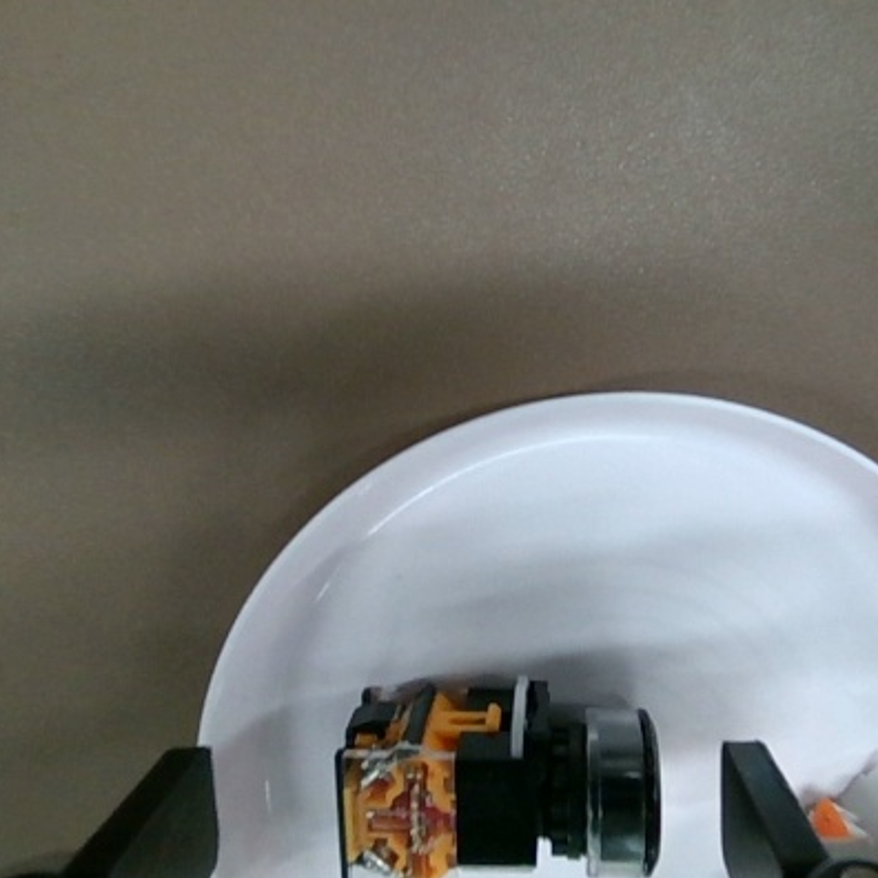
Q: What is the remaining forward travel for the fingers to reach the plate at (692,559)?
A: 3.4cm
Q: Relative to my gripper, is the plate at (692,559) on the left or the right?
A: right
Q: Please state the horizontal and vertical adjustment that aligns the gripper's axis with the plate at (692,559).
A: right: 4.9cm and up: 3.0cm
